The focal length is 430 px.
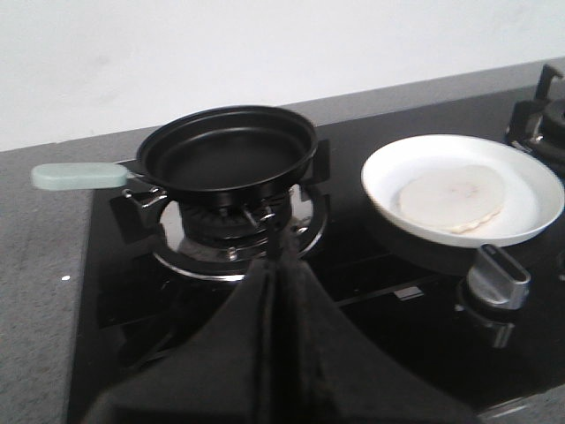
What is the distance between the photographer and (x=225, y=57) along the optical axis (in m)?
0.622

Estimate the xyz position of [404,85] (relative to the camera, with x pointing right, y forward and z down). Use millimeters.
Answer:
(205, 732, -181)

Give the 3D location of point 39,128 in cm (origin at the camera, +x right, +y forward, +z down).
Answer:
(-33.8, 60.4, -8.8)

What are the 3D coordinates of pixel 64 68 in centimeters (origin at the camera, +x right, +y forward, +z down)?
(-28.6, 57.2, -16.2)

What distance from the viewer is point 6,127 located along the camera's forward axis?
0.591 metres

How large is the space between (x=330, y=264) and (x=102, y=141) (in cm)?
40.2

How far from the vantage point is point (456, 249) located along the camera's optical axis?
389 millimetres

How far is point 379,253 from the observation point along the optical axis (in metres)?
0.389

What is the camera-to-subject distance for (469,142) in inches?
19.94

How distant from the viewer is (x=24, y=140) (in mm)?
608

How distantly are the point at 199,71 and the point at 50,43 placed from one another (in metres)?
0.189

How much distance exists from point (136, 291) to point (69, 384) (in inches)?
3.43

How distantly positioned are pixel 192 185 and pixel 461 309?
9.61 inches

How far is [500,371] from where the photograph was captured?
0.289 meters

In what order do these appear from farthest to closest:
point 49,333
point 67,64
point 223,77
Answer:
point 223,77
point 67,64
point 49,333

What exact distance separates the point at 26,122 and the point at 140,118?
0.487 ft

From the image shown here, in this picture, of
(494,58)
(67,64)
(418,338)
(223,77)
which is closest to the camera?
(418,338)

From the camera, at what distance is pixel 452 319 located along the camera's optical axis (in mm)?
325

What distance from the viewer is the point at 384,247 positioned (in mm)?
395

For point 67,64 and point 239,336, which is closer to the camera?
point 239,336

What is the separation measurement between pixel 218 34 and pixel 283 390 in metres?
0.586

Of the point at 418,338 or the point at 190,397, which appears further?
the point at 418,338
